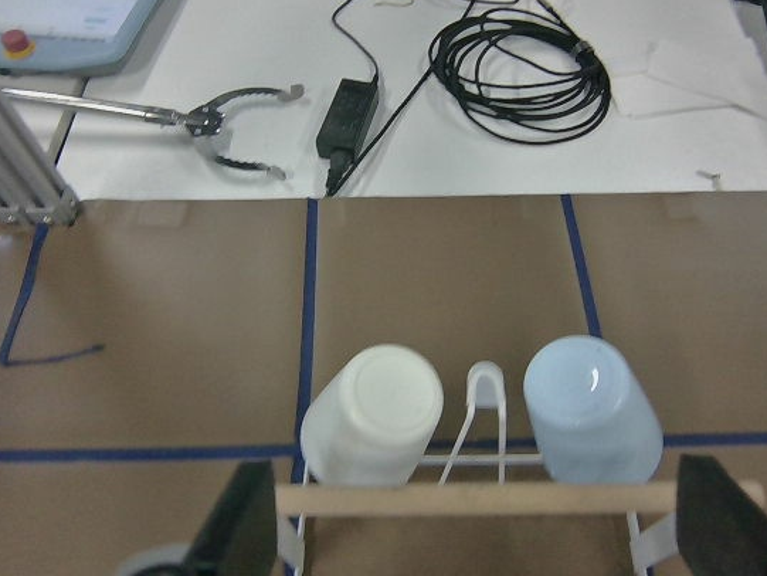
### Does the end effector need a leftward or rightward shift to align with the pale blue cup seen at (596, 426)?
right

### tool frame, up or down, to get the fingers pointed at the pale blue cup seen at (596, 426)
down

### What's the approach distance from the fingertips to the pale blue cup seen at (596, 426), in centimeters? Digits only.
19

